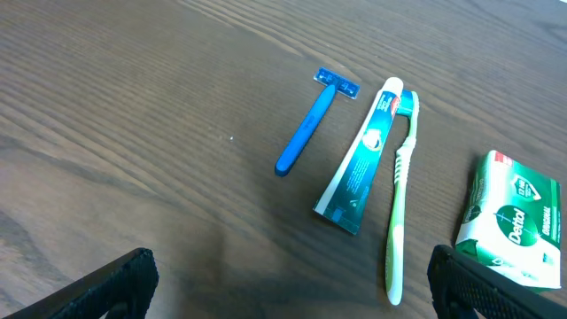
the green soap pack at (508, 237) offset left or right of the fingertips (centimetres)	right 14.4
jaw tip to the toothpaste at (341, 204) distance (centimetres)	11.0
the green soap pack at (508, 237) approach depth from the gripper tips (centimetres)	7.1
